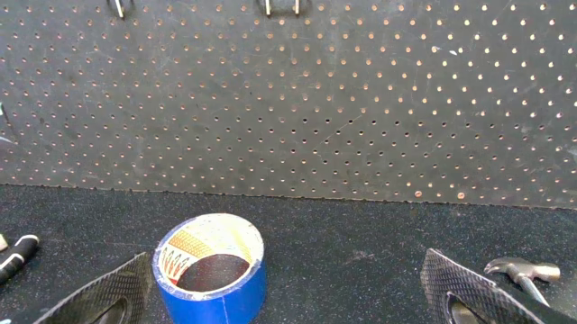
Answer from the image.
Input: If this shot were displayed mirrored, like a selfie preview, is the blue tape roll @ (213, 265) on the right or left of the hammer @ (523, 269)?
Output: right
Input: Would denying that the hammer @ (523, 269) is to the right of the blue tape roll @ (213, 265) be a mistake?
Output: yes
